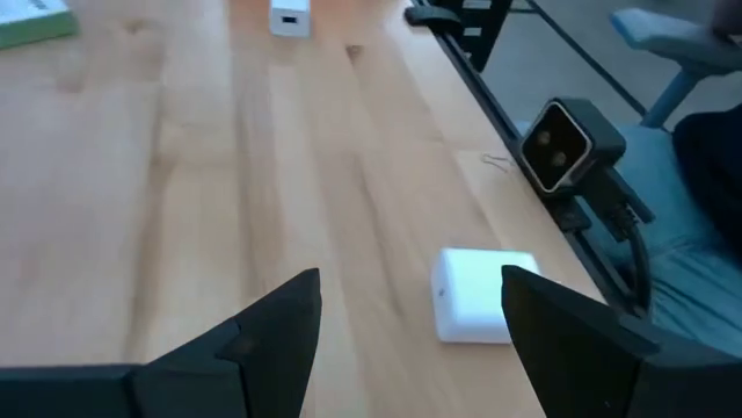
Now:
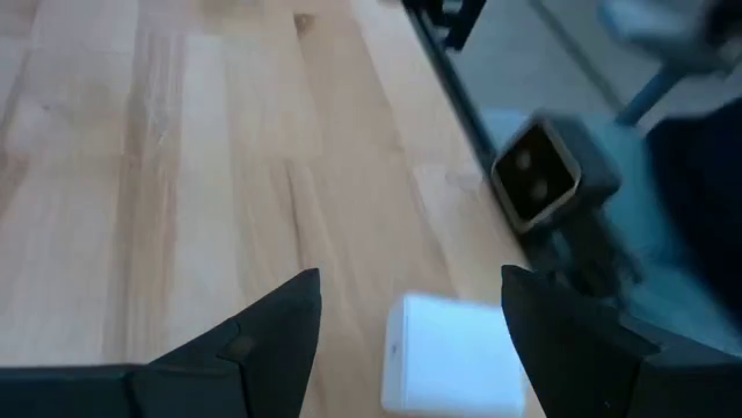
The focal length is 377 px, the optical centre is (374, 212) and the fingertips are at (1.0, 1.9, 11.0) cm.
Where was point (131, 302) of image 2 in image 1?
[256, 255]
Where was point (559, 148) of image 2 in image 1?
[571, 122]
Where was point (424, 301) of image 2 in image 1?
[467, 252]
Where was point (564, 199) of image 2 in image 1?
[578, 162]
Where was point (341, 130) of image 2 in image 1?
[392, 129]
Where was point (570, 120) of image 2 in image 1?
[580, 100]
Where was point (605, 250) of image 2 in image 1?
[618, 200]
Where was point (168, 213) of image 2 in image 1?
[274, 193]
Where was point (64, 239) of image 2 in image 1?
[205, 213]
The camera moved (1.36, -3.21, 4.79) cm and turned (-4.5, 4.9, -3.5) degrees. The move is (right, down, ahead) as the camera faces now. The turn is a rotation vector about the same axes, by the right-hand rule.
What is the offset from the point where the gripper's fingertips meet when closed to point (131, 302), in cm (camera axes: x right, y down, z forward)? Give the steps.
Match in image 1: (256, 255)
Lens distortion: small
Without the rotation = (256, 255) rotated by (4.5, -4.9, 3.5) degrees = (219, 218)
Parallax in x = 219 - 131 = 88 px
Pixels from centre = 219 - 374 = -155 px
Depth = (focal length * move right - pixels from centre * move ahead) / parallax = (377 * 1.36 - (-155) * 4.79) / 88 = (512.72 - (-742.45)) / 88 = 1255.17 / 88 = 14.3 cm
Right of the camera = (x - centre x) * depth / focal length = (131 - 374) * 14.3 / 377 = -9.2 cm
Down from the camera = (y - centre y) * depth / focal length = (302 - 212) * 14.3 / 377 = 3.4 cm
Offset = (right, down, depth) - fingertips = (-9.2, 3.4, 14.3) - (1.0, 1.9, 11.0) = (-10.2, 1.5, 3.3) cm
Is that point where the fingertips would close? no
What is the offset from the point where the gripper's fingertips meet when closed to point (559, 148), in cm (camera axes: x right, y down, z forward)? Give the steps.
Match in image 1: (571, 122)
Lens distortion: small
Without the rotation = (571, 122) rotated by (4.5, -4.9, 3.5) degrees = (541, 106)
Parallax in y = 106 - 148 = -42 px
Pixels from centre = 106 - 212 = -106 px
Depth = (focal length * move down - pixels from centre * move ahead) / parallax = (377 * (-3.21) - (-106) * 4.79) / (-42) = (-1210.17 - (-507.74)) / (-42) = -702.43 / (-42) = 16.7 cm
Right of the camera = (x - centre x) * depth / focal length = (559 - 374) * 16.7 / 377 = 8.2 cm
Down from the camera = (y - centre y) * depth / focal length = (148 - 212) * 16.7 / 377 = -2.8 cm
Offset = (right, down, depth) - fingertips = (8.2, -2.8, 16.7) - (1.0, 1.9, 11.0) = (7.2, -4.7, 5.7) cm
Is that point where the fingertips would close? no
